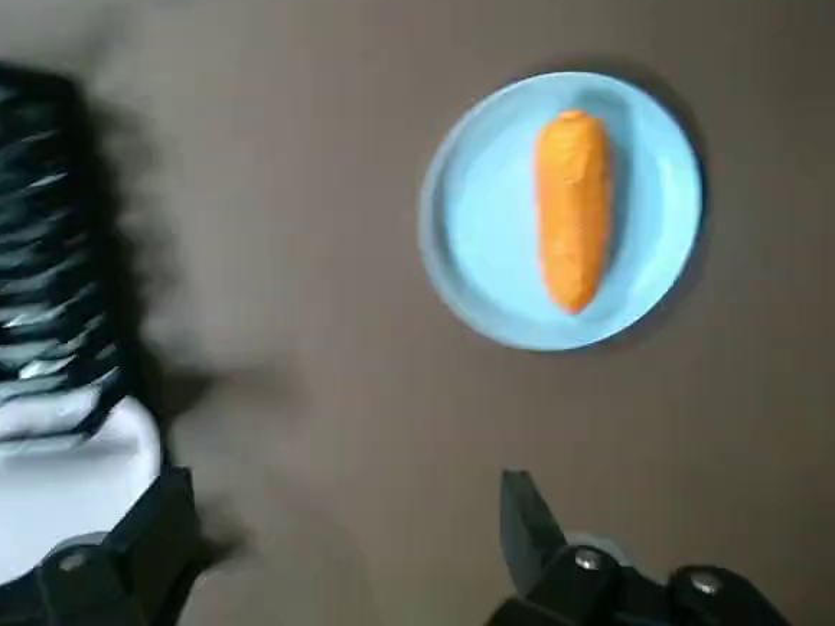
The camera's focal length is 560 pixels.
Input: Determine the physical width of the pale-blue plate. In centimeters, please. Just the number.
Output: 19.0
Input: Where along the depth axis is the pale-blue plate, counting from the camera? In centimeters, please. Just the number.
Output: 39.4
